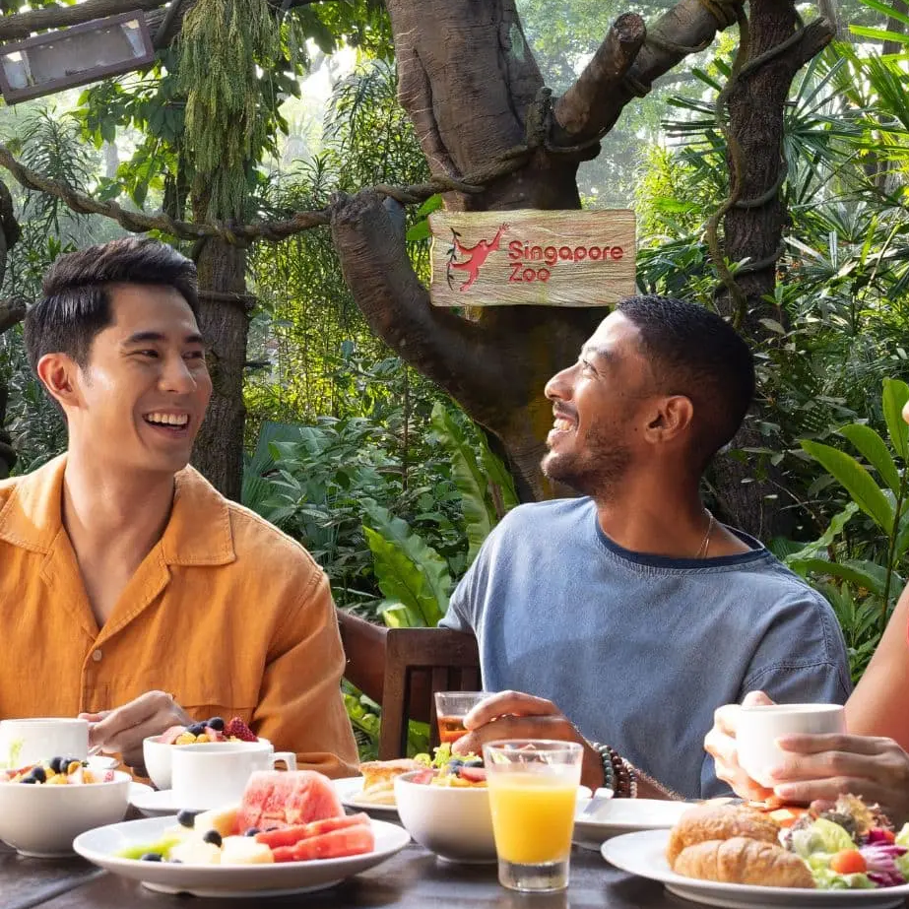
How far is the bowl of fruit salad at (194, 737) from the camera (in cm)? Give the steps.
Opposite edges: (146, 777), (248, 724)
Real size ≈ 12.1 cm
Size in pixels = √((248 - 146)² + (777 - 724)²) = 115 px
Focal length ≈ 1700 px
Distance = focal length · real size / size in pixels = 1700 · 12.1 / 115 = 178.9 cm
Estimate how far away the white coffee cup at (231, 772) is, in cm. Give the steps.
Opposite edges: (172, 777), (296, 771)
Real size ≈ 11.8 cm
Size in pixels = √((296 - 172)² + (777 - 771)²) = 124 px
Distance = focal length · real size / size in pixels = 1700 · 11.8 / 124 = 161.8 cm
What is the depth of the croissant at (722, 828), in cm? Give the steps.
Opposite edges: (666, 851), (776, 824)
Real size ≈ 9.8 cm
Size in pixels = √((776 - 666)² + (851 - 824)²) = 113 px
Distance = focal length · real size / size in pixels = 1700 · 9.8 / 113 = 147.4 cm
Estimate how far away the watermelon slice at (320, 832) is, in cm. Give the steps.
Opposite edges: (257, 837), (373, 835)
Real size ≈ 9.9 cm
Size in pixels = √((373 - 257)² + (837 - 835)²) = 116 px
Distance = focal length · real size / size in pixels = 1700 · 9.9 / 116 = 145.1 cm
